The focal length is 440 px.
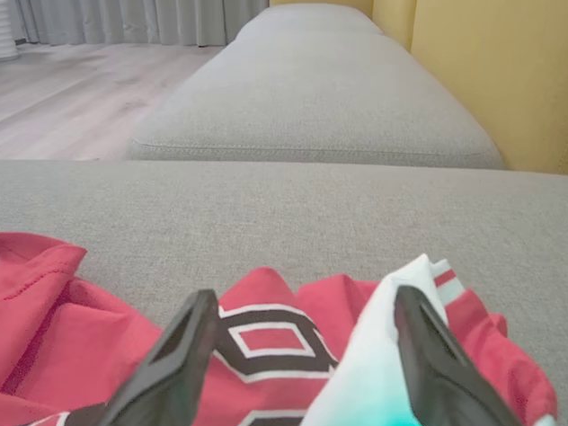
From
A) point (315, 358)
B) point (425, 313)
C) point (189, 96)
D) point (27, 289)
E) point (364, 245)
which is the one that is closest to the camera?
point (425, 313)

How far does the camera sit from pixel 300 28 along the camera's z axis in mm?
1563

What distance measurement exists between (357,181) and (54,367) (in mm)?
285

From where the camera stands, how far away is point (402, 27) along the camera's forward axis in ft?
5.42

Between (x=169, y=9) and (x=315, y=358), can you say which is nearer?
(x=315, y=358)

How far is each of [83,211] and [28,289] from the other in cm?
12.6

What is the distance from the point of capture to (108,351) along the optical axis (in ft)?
0.62

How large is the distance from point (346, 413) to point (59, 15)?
4257mm

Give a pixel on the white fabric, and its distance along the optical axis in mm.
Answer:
(371, 410), 110 mm

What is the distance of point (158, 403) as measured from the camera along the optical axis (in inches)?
2.94

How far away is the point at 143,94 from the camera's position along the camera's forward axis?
227.5 centimetres

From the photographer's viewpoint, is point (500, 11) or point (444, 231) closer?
point (444, 231)

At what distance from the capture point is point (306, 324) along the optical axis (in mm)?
136

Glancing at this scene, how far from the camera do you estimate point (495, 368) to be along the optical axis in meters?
0.14

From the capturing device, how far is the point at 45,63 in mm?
3004

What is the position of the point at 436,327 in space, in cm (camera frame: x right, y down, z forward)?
(3.1, 2.3, 8.7)

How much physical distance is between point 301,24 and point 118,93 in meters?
1.09

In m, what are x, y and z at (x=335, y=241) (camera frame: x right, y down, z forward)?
(0.035, 0.019, 0.298)
